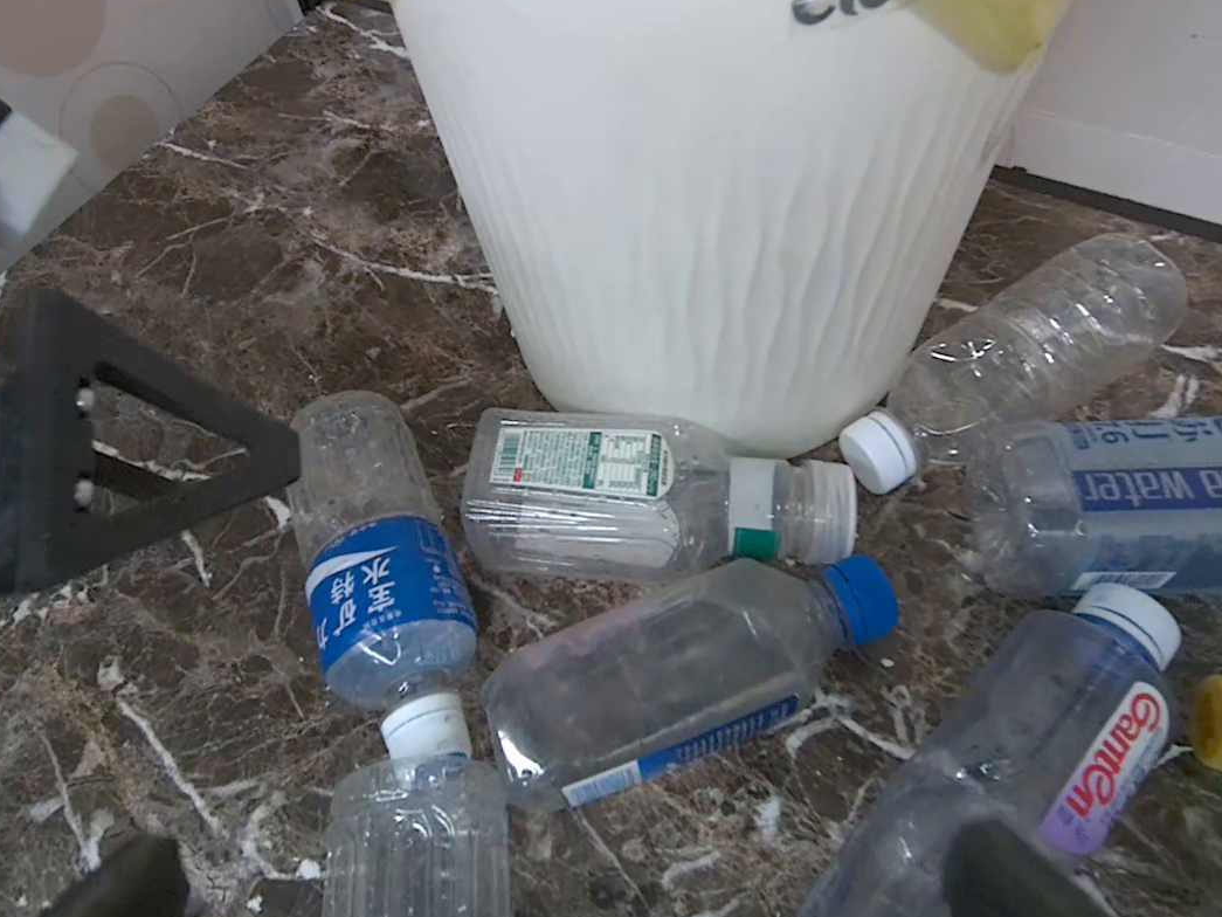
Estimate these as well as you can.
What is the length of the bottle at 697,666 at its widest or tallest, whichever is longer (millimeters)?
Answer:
157 mm or so.
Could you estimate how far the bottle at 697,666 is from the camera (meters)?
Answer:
0.284 m or so.
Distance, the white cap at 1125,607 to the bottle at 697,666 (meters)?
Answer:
About 0.156 m.
